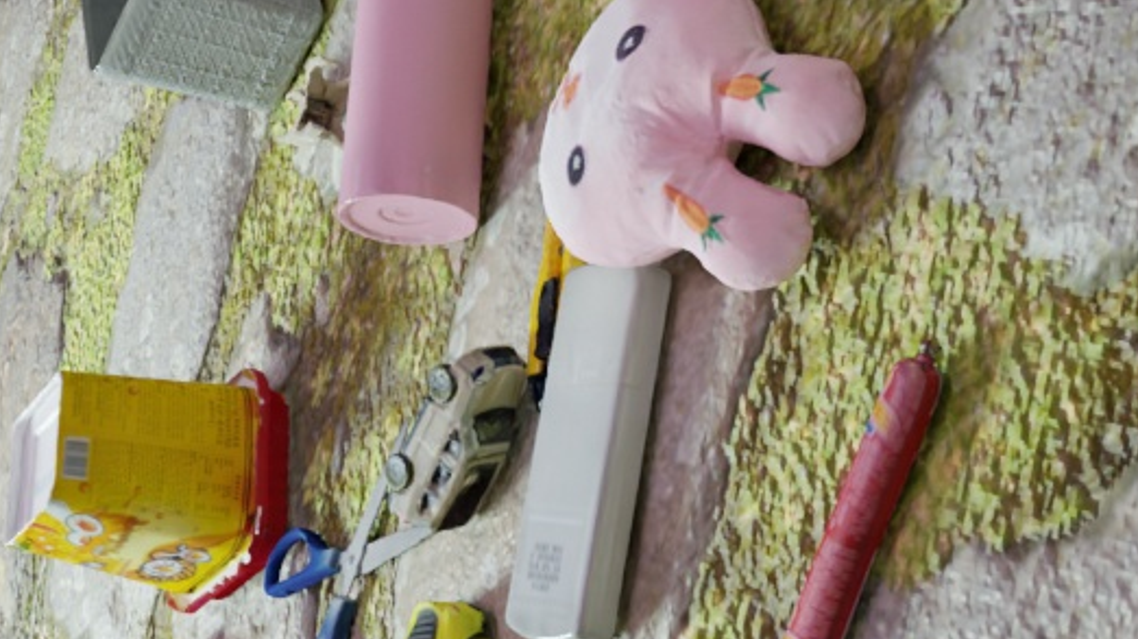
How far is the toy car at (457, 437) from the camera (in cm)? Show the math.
Endpoints: (506, 345), (414, 527)
True span ≈ 8.6 cm
Span in pixels = √((506 - 414)² + (527 - 345)²) = 204 px
Focal length ≈ 2000 px
Distance from the camera = focal length × true span / span in pixels = 2000 × 8.6 / 204 = 84.3 cm
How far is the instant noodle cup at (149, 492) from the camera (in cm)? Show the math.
Endpoints: (10, 492), (289, 492)
True span ≈ 14.7 cm
Span in pixels = 289 - 10 = 279 px
Distance from the camera = focal length × true span / span in pixels = 2000 × 14.7 / 279 = 105.4 cm
